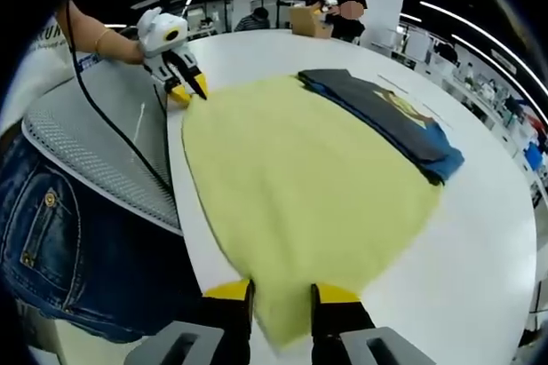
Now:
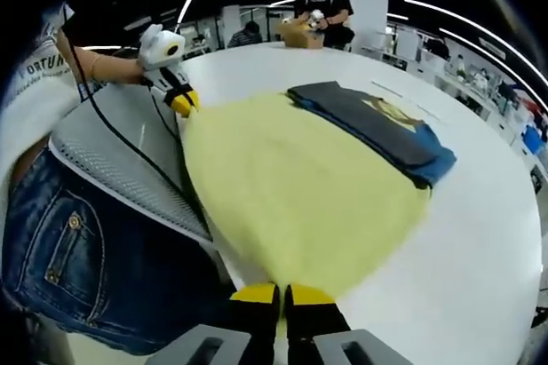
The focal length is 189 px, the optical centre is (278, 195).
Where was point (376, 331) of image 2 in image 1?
hidden
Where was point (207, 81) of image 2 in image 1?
[211, 63]
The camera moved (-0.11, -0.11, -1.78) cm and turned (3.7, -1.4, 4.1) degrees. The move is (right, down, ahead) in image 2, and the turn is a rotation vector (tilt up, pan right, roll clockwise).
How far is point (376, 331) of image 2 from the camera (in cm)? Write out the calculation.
Same point in image 1: hidden, so can't triangulate
Depth ≈ 10.1 cm
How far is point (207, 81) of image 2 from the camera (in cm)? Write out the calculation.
Same point in image 1: (211, 63)
Lens distortion: too large to triangulate
Depth ≈ 50.3 cm
